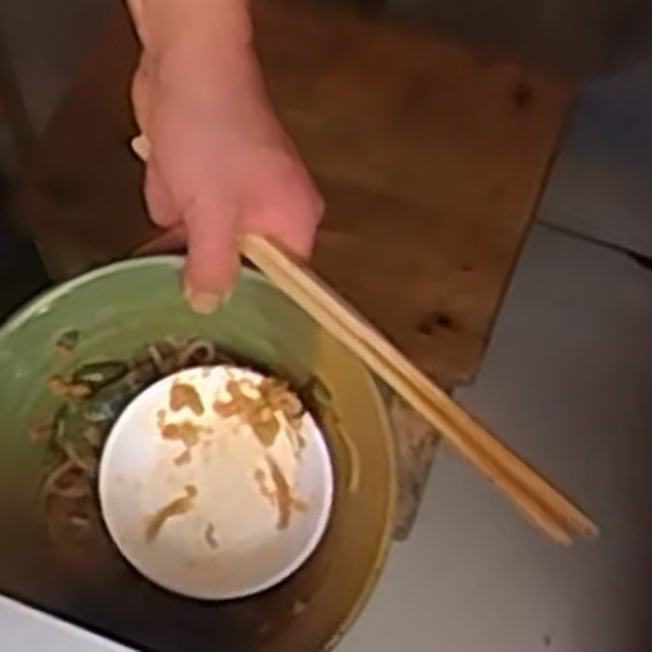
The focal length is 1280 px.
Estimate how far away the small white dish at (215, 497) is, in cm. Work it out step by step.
Edge pixels: (96, 482), (334, 482)
Actual size ≈ 10.4 cm
Size in pixels = 334 − 96 = 238 px
Distance from the camera = focal length × actual size ÷ size in pixels = 1280 × 10.4 ÷ 238 = 55.9 cm
